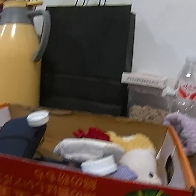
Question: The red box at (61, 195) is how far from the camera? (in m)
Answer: That's 0.194 m.

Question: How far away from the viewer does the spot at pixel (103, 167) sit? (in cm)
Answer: The camera is 23.4 cm from the spot at pixel (103, 167).

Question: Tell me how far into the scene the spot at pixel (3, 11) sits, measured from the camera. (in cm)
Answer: 50.1 cm from the camera.

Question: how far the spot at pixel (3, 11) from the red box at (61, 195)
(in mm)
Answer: Close to 480 mm.

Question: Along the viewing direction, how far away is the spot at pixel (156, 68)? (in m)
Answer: Approximately 0.649 m.

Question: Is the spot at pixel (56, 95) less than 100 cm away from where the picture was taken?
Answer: Yes.

